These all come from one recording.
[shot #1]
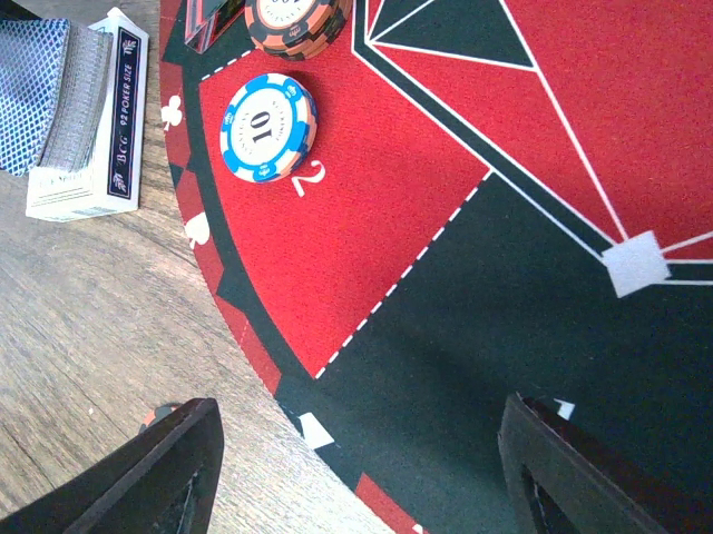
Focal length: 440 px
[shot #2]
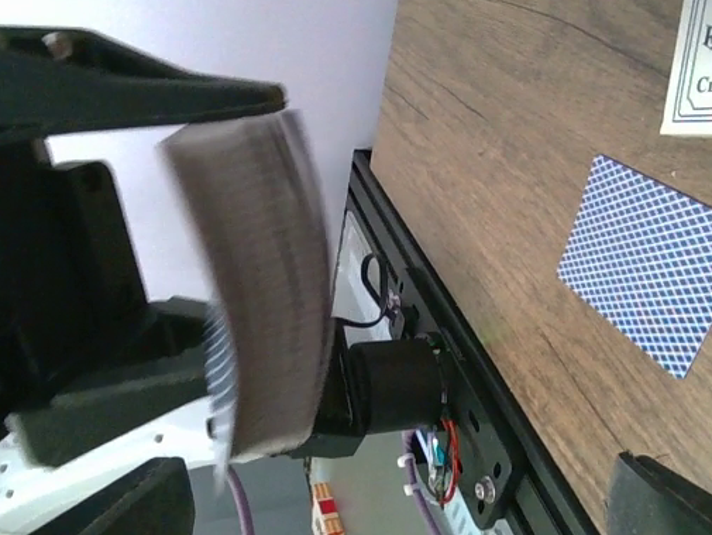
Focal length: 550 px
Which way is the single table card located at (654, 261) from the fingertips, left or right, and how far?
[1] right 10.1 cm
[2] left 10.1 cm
[1]
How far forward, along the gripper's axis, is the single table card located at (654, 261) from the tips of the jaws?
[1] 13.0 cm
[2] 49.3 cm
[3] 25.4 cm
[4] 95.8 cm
[1]
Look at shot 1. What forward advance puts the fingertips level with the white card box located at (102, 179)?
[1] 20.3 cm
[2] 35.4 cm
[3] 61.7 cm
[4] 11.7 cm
[4]
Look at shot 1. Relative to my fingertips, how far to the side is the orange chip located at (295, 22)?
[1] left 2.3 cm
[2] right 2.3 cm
[1]
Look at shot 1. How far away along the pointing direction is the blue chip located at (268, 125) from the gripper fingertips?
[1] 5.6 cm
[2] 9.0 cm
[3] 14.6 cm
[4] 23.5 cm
[2]
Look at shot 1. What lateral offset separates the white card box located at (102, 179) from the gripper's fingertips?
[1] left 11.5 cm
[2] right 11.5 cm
[1]
